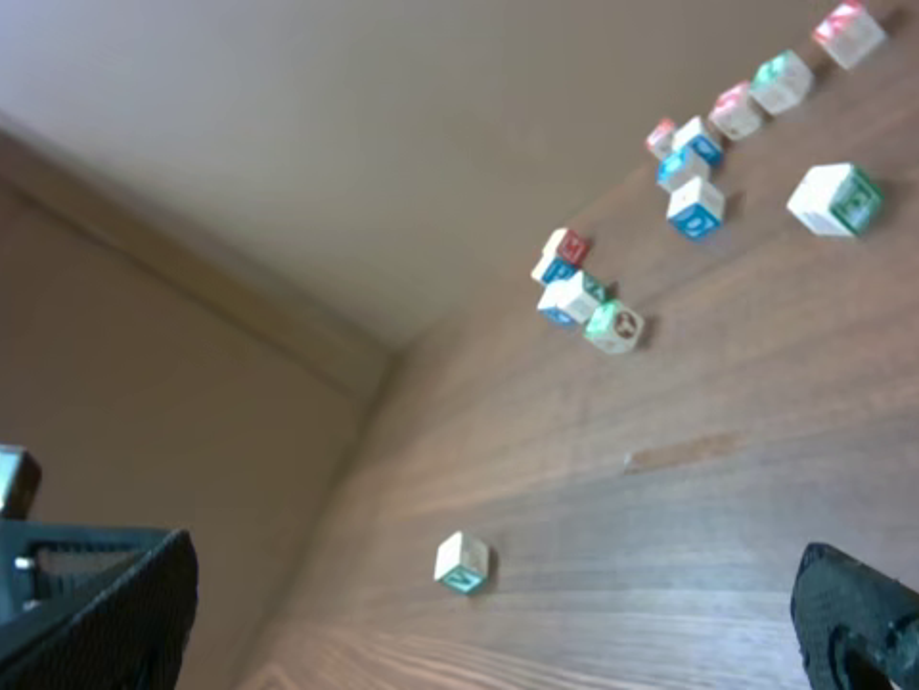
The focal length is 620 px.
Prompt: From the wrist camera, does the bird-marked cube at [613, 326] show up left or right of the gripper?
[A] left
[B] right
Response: B

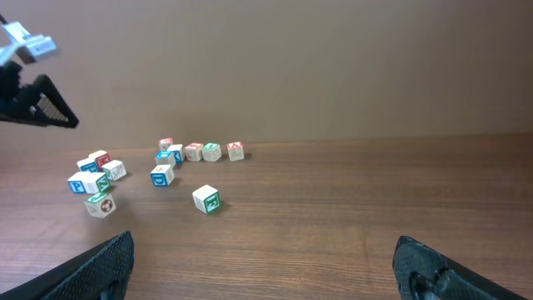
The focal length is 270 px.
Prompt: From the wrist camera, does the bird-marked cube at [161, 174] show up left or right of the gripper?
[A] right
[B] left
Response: B

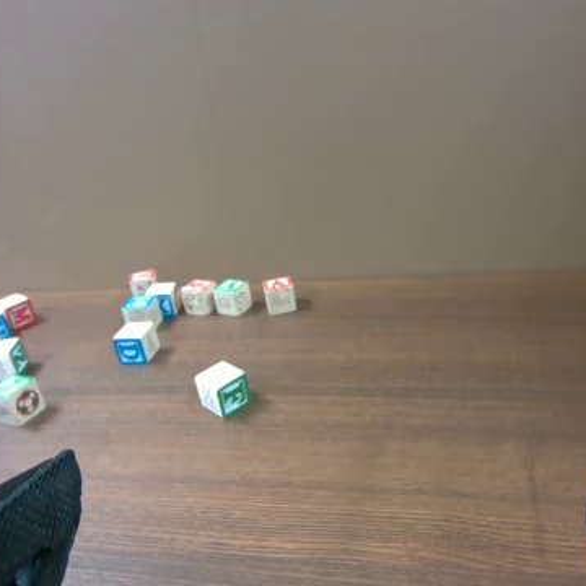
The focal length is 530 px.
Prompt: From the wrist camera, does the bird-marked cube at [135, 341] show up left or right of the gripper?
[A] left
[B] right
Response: A

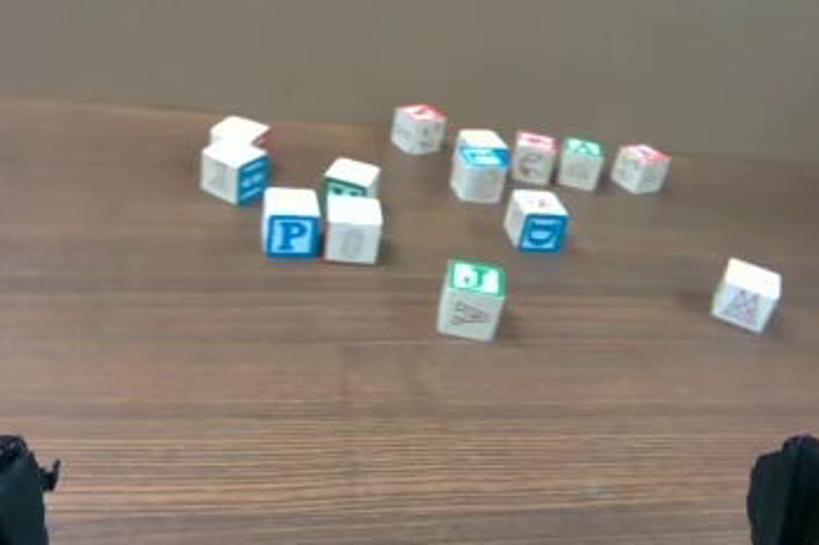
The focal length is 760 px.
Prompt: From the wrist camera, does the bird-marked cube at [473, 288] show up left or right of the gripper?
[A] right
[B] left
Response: A

